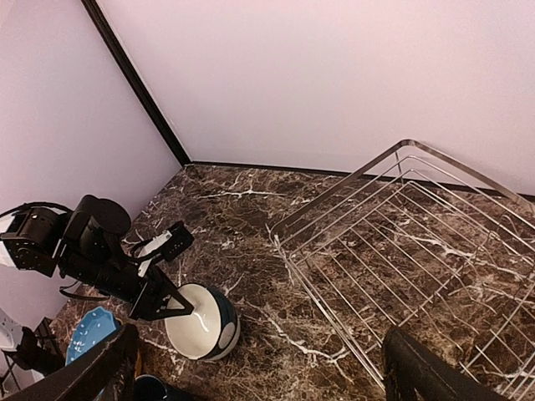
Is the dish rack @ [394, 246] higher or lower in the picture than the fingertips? In the picture, the dish rack @ [394, 246] appears higher than the fingertips.
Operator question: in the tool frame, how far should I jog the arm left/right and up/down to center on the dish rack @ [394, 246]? Move the gripper 22.7 cm to the right and 17.4 cm down.
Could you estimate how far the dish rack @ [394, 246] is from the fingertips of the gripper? About 41.9 cm from the dish rack @ [394, 246].
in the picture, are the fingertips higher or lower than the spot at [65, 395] In the picture, the fingertips appear higher than the spot at [65, 395].
